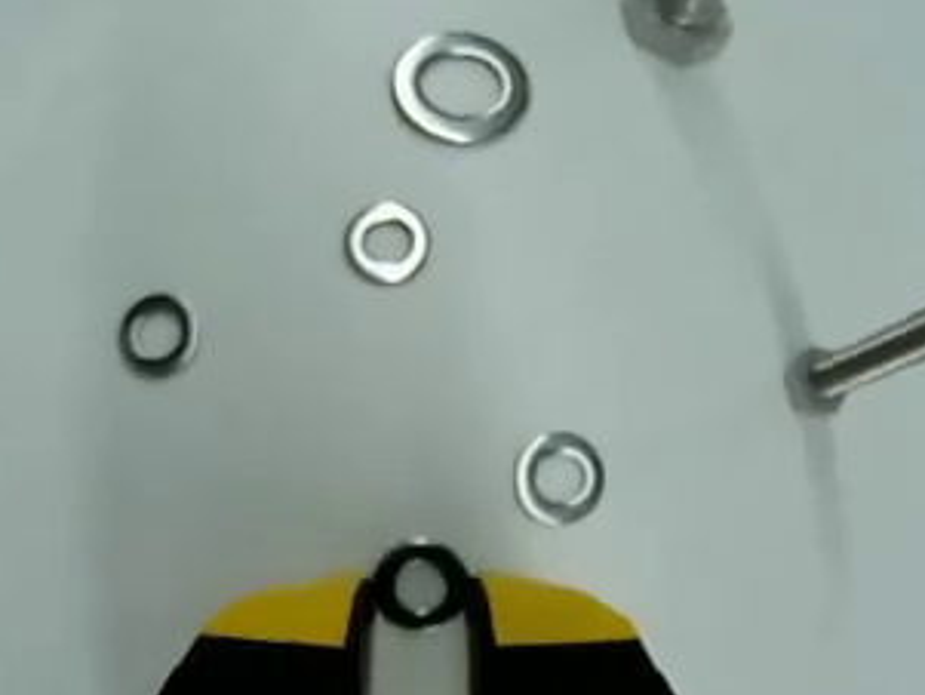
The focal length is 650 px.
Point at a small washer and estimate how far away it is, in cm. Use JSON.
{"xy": [450, 44], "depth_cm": 16.7}
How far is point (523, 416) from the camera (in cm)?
13.4
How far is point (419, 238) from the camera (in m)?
0.147
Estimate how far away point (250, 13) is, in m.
0.174
